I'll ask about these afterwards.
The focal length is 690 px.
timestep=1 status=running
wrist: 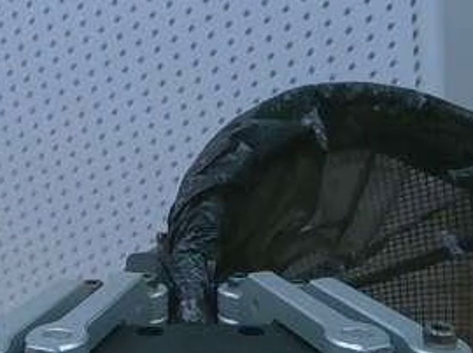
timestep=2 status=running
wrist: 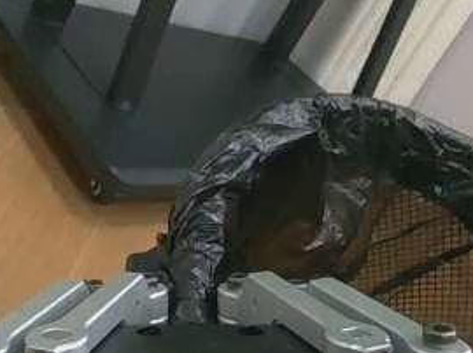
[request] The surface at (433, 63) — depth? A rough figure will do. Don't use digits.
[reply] One hundred sixty-three centimetres
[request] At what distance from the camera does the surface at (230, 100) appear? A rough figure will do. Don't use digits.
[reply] One hundred eight centimetres
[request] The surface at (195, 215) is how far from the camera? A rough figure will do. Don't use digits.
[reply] Twenty-two centimetres
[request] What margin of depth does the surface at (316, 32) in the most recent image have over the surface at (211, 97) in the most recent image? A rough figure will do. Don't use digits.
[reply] Thirty-five centimetres
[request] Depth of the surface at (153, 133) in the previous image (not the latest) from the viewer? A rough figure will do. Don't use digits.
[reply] Sixty-eight centimetres
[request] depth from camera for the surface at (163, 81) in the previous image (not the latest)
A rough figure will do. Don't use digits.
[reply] Sixty-six centimetres
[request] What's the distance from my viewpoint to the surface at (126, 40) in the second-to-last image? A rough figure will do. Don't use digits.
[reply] Sixty-six centimetres
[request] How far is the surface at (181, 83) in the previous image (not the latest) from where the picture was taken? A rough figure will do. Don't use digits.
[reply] Sixty-six centimetres
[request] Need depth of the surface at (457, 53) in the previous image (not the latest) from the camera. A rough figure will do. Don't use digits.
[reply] One hundred seven centimetres
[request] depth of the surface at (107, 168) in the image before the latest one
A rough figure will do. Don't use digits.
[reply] Seventy-one centimetres
